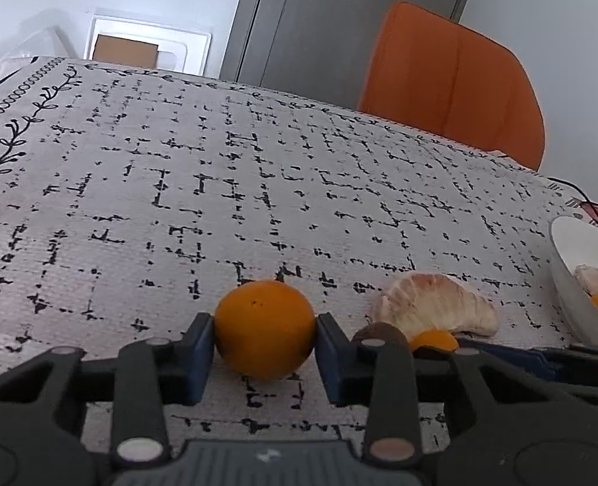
Operator: Determine the additional camera distance of point (x=507, y=122) over point (x=210, y=232). (in centimeters) Round it.
Robot: 58cm
Operator: I want the one farther from the camera, point (x=509, y=21) or point (x=527, y=377).
Robot: Point (x=509, y=21)
Operator: For this image, determine the depth of point (x=79, y=397). (in centimeters) Round it.
Robot: 8cm
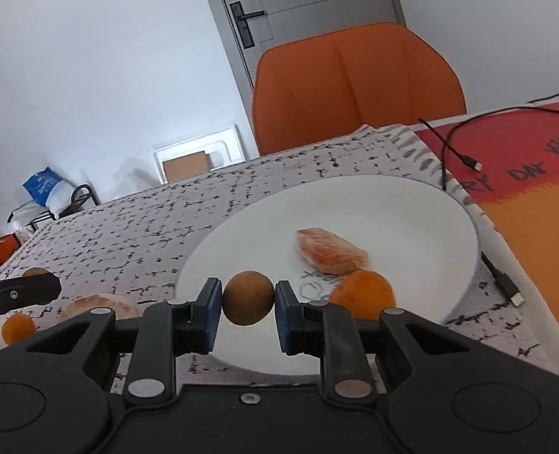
Operator: Determine the additional camera distance of point (x=178, y=63) over point (x=331, y=370). (in centimeters) Round it.
Robot: 145cm
Operator: I want the one farther from the camera, point (x=388, y=1) or point (x=483, y=38).
Robot: Point (x=388, y=1)
Operator: For this image, determine the depth of point (x=377, y=98). (in centimeters) Round it.
Robot: 73cm
